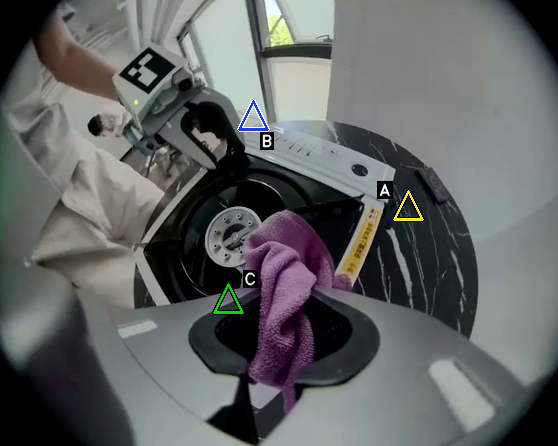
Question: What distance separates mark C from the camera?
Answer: 3.1 in

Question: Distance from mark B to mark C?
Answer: 87.0 in

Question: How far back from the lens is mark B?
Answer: 63.5 in

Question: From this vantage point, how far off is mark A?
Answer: 8.3 in

